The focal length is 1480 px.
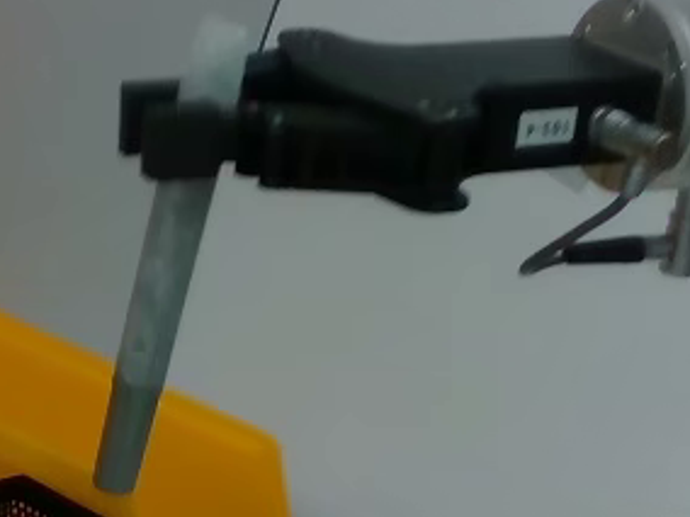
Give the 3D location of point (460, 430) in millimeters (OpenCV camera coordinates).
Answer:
(68, 103, 885)

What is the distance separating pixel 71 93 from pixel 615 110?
361 millimetres

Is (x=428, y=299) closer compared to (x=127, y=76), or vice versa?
(x=127, y=76)

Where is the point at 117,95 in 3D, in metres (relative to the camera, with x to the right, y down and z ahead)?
(-0.117, -0.085, 0.762)

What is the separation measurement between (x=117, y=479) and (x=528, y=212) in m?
0.452

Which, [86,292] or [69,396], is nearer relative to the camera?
[69,396]

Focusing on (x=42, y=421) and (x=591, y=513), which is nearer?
(x=42, y=421)

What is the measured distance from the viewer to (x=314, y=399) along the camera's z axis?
35.78 inches

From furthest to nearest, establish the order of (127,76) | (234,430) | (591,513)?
(591,513), (127,76), (234,430)

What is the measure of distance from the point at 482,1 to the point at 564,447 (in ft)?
0.863

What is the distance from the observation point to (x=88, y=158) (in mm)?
760

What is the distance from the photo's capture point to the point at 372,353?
35.35 inches

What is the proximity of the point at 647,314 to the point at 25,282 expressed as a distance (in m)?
0.350

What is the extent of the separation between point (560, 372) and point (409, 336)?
0.090 metres

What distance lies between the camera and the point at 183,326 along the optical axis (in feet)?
3.050

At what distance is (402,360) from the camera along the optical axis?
0.893 metres

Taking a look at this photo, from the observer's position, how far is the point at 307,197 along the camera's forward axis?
0.906 m

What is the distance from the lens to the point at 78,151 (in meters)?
0.748

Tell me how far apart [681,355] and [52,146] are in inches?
14.66

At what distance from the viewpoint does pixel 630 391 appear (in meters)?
0.860

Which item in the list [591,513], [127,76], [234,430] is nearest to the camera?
[234,430]

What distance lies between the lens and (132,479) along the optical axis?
18.52 inches

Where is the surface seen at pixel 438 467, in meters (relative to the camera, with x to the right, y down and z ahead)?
(0.056, 0.125, 0.890)
